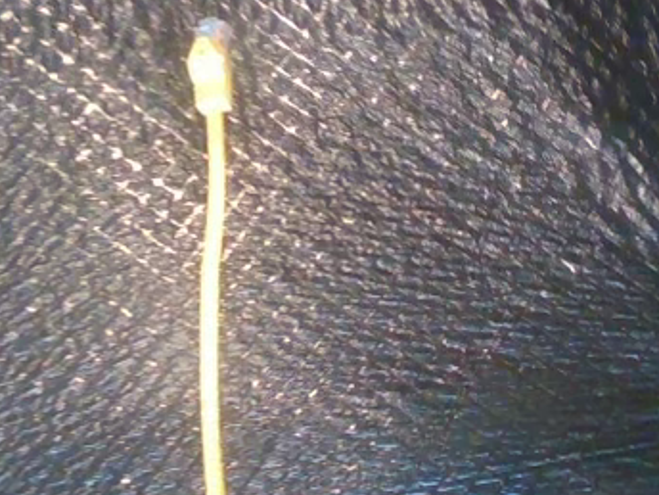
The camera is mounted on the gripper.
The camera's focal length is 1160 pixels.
[request] Could you work out the distance between the surface at (x=531, y=413) and the surface at (x=550, y=93) in inches?
[reply] approximately 4.8 inches
[request] Distance of the surface at (x=454, y=346) from the lens in inches?
[reply] approximately 16.2 inches
[request] What is the distance between the camera and the surface at (x=531, y=413) in inches?
[reply] approximately 16.0 inches
[request] How far is the surface at (x=550, y=93) from where the picture was taken in inches?
[reply] approximately 17.3 inches
[request] Camera distance of the surface at (x=516, y=378) in inches?
[reply] approximately 16.1 inches
[request] Is the surface at (x=43, y=298) out past 10 inches from the camera?
[reply] yep
[request] What depth would a depth sensor at the camera report for the surface at (x=288, y=267) in inches?
[reply] approximately 16.2 inches
